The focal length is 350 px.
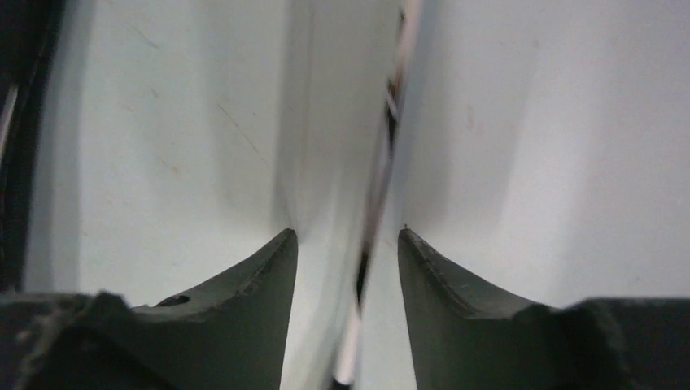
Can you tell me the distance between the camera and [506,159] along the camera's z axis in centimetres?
14.5

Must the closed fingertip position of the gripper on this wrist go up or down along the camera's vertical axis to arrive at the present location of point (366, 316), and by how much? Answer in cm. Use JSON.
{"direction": "down", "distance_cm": 3.6}

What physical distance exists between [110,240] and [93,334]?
0.456 ft

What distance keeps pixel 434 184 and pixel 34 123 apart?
0.167 metres

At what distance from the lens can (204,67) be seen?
0.458ft

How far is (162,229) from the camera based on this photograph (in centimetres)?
15.1

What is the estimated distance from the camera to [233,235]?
15.1cm

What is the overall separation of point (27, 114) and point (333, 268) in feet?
0.461

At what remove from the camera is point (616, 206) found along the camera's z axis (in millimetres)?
148

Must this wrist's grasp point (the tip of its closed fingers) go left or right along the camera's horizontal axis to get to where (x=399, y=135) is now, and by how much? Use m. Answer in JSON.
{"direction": "right", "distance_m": 0.022}

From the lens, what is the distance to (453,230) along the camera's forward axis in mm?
150

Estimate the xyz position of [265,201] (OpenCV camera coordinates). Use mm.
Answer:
(-35, 2, 149)

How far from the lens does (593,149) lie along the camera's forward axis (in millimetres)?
144

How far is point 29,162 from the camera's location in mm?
145

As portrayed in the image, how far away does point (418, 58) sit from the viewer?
0.139m

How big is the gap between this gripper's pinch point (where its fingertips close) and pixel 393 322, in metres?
0.046

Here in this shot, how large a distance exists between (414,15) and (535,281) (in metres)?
0.124

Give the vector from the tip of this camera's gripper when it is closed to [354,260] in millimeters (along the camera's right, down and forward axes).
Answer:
(4, 10, 3)

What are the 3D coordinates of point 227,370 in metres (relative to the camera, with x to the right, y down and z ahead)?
(-0.023, 0.033, 0.065)

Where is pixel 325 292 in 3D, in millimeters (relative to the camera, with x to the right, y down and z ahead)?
(-10, 43, 155)

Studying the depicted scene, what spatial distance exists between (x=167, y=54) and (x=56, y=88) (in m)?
0.048

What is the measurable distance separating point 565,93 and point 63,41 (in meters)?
0.202
